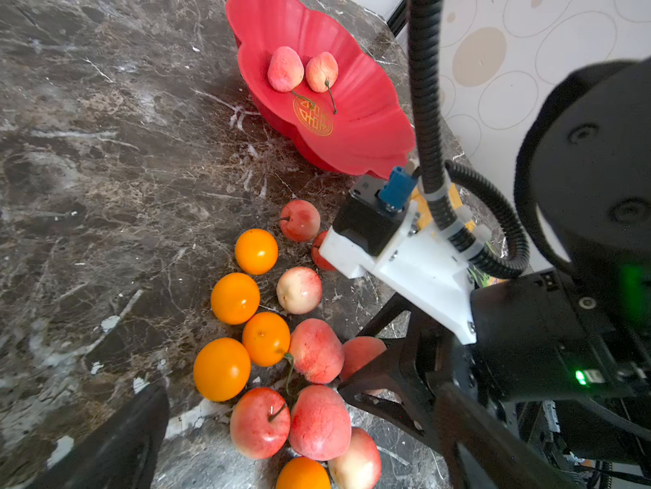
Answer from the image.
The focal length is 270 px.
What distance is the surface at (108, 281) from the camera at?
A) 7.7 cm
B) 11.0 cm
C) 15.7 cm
C)
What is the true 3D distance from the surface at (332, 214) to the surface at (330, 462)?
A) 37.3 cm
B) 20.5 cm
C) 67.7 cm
B)
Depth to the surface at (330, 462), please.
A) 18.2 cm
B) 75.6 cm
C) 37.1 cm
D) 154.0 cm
A)
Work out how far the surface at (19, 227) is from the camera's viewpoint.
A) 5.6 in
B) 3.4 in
A)
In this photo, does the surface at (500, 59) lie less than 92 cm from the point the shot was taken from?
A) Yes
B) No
A)
